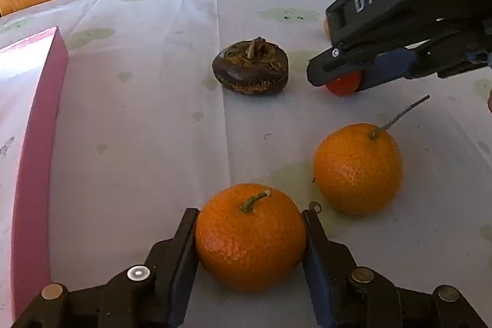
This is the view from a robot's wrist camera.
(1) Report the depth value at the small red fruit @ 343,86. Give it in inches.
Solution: 7.2 inches, roughly.
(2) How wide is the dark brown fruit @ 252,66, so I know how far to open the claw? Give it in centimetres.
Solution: Close to 4.9 centimetres.
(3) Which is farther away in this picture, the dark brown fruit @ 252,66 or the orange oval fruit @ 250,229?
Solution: The dark brown fruit lies farther out.
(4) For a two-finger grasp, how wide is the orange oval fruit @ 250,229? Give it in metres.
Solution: About 0.036 metres, judging by the image.
